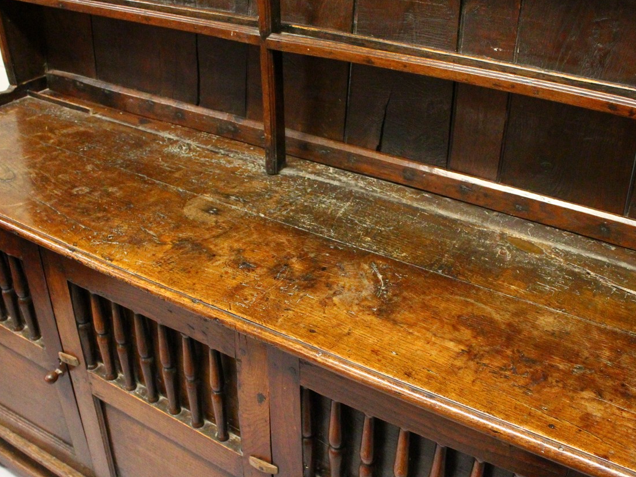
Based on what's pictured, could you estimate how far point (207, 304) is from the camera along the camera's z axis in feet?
3.40

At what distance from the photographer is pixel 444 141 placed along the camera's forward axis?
1292mm

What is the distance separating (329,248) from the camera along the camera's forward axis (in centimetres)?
116

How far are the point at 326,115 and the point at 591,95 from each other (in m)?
0.58

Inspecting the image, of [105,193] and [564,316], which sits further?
[105,193]

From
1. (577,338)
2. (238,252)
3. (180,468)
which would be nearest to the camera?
(577,338)

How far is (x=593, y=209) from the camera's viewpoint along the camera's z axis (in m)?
1.18

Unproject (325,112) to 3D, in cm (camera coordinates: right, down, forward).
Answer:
(2, -26, 141)

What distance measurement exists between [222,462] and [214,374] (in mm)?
219

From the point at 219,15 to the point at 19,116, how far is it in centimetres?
64

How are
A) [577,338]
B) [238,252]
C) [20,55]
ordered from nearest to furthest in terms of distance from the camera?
[577,338]
[238,252]
[20,55]

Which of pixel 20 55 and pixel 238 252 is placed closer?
pixel 238 252

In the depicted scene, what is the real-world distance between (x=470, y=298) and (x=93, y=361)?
84 cm

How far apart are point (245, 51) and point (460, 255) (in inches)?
26.2

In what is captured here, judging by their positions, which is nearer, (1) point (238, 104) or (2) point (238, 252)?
(2) point (238, 252)

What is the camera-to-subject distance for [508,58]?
1.15m

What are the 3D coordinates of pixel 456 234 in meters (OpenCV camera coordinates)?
(0.25, -0.01, 1.20)

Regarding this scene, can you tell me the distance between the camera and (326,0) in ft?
4.24

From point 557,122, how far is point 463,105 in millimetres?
173

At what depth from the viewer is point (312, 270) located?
111 centimetres

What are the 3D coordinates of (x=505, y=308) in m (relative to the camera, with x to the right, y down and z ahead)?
(0.28, 0.11, 1.01)

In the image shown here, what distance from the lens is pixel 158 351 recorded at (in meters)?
1.35

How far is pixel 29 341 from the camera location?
154 centimetres
